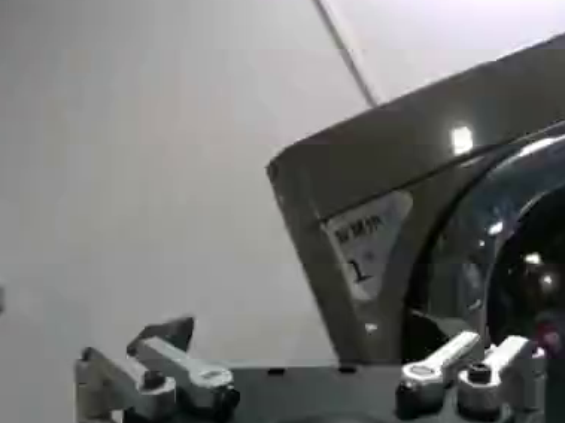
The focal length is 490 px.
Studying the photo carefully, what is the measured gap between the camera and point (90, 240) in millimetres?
1540

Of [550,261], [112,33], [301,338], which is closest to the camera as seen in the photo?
[550,261]

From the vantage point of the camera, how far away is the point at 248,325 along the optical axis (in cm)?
136.9

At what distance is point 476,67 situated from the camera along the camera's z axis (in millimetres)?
733

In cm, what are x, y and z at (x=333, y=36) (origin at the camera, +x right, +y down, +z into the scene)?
(18.3, -63.2, 176.4)

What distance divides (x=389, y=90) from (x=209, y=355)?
101.1 cm

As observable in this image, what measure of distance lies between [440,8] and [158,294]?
4.482 feet

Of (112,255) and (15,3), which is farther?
(15,3)

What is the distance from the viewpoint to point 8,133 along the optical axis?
1.78m

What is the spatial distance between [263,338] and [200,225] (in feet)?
1.32

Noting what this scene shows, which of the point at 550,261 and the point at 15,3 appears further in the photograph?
the point at 15,3

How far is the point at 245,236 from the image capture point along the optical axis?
1.49 m

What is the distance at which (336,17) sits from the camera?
1.79 m

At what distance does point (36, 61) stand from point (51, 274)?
36.67 inches

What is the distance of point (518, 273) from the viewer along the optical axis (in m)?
0.63

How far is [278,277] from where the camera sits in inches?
55.84

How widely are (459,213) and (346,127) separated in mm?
202

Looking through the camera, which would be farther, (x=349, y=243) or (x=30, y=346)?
(x=30, y=346)

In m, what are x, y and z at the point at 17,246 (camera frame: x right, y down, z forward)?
(-0.850, 0.112, 1.562)

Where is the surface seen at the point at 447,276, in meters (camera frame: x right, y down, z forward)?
(0.205, 0.080, 0.611)

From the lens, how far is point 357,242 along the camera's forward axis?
2.129 feet

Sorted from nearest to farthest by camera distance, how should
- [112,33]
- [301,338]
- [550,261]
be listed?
[550,261] → [301,338] → [112,33]

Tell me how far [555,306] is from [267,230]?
37.37 inches
